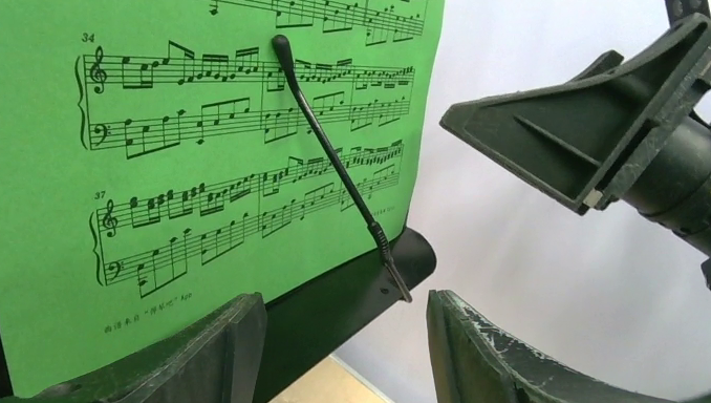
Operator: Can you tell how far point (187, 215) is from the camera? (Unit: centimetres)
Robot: 14.5
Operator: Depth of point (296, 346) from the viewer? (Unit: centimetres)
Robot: 17.8
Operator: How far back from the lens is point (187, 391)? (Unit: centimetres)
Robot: 8.6
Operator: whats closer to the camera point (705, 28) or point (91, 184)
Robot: point (91, 184)
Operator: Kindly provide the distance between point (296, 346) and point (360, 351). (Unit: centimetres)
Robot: 60.7
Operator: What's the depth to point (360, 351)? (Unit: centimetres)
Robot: 75.3
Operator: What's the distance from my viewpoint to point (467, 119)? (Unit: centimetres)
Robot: 23.1
